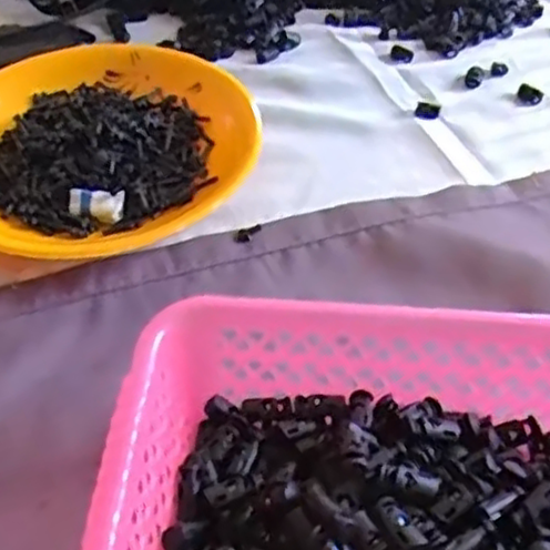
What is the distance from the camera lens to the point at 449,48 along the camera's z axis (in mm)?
697

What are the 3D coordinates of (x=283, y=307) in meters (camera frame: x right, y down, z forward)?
(0.004, 0.016, 0.389)

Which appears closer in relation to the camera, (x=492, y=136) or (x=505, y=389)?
(x=505, y=389)

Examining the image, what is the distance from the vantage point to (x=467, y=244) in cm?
51.2

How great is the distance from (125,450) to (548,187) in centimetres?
37.5

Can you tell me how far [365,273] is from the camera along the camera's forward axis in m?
0.509

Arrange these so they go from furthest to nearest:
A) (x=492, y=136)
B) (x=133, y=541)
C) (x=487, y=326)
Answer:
(x=492, y=136)
(x=487, y=326)
(x=133, y=541)

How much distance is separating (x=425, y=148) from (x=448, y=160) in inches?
0.87

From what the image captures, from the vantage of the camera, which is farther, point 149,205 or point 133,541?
point 149,205

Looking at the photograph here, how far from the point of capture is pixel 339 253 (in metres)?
0.523

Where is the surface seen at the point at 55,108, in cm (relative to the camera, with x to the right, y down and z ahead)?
(-17.9, -13.6, 60.9)

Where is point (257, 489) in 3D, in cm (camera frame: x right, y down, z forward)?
(-0.9, 10.6, 38.2)

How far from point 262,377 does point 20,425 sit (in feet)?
0.469

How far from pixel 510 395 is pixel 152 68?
39.5cm

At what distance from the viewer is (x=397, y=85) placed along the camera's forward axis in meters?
0.662

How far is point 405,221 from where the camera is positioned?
0.529m

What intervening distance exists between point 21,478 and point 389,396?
0.204m

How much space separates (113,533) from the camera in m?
0.316

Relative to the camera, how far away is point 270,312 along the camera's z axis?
39.1 centimetres

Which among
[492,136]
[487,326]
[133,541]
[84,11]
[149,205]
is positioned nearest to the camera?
[133,541]

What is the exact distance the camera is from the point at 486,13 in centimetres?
72.3

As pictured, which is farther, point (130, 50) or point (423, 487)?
point (130, 50)

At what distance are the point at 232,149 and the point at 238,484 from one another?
0.260 metres
